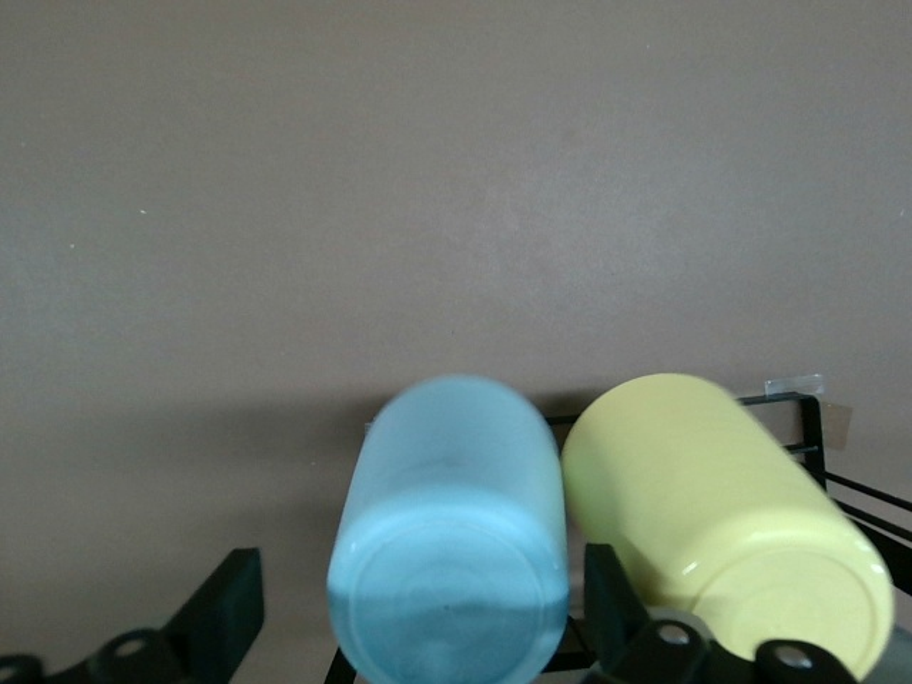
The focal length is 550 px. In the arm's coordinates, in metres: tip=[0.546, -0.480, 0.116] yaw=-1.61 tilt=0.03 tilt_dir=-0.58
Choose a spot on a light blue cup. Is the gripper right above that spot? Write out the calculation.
Light blue cup: pixel (449, 547)
Spot straight below the gripper: (425, 557)
Gap right in the image ≈ 0.007 m
Gap up in the image ≈ 0.016 m
Image right, in the arm's axes = (cos(yaw), sin(yaw)) = (cos(-1.61), sin(-1.61)) = (-0.039, -0.999)
Image up, in the arm's axes = (-sin(yaw), cos(yaw)) = (0.999, -0.039)
Move = gap right × image right + gap up × image up = 0.007 × (-0.039, -0.999) + 0.016 × (0.999, -0.039) = (0.016, -0.008) m
Target = tip + move = (0.546, -0.480) + (0.016, -0.008) = (0.562, -0.488) m
Distance to move = √(0.016² + (-0.008)²) = 0.018 m
Lined up (within 0.02 m)? 0.018 < 0.02, so yes
